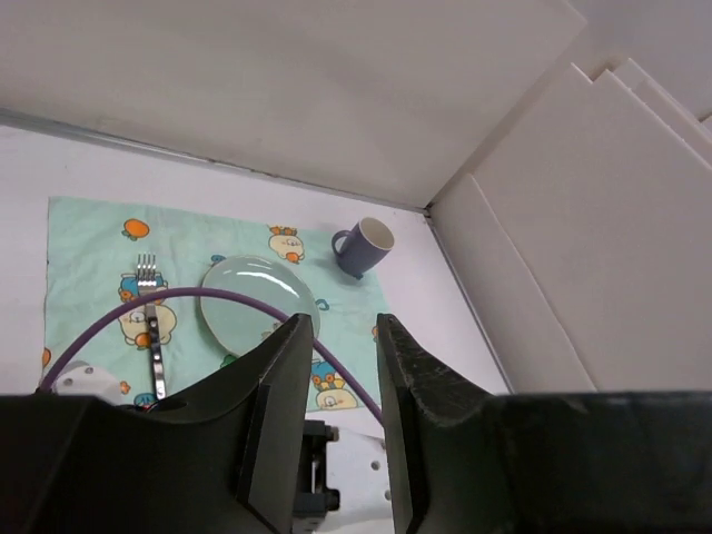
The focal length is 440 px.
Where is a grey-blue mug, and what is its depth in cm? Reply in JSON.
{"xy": [367, 244], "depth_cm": 79.1}
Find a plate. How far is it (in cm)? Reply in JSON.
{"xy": [240, 327], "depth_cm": 65.0}
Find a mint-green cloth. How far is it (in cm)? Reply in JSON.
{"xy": [97, 238], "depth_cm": 60.6}
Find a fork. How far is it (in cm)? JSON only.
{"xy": [147, 260], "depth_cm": 62.6}
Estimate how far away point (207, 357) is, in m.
0.596
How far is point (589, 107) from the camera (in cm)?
89.4
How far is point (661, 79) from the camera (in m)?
0.968
